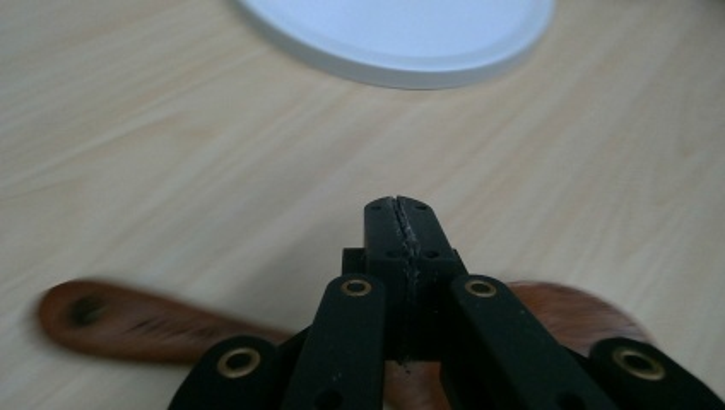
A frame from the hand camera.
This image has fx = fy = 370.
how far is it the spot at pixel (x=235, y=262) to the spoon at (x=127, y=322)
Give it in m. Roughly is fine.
0.04 metres
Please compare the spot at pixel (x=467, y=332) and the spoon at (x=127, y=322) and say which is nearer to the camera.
The spot at pixel (x=467, y=332)
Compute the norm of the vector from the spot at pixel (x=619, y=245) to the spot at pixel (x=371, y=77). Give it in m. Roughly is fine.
0.14 metres
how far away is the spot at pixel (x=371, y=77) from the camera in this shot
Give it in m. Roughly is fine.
0.18 metres
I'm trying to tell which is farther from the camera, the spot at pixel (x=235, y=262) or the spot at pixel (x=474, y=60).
The spot at pixel (x=474, y=60)
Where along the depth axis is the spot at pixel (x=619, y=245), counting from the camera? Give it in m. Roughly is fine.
0.17 metres
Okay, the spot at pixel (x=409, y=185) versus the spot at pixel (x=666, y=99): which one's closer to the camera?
The spot at pixel (x=409, y=185)
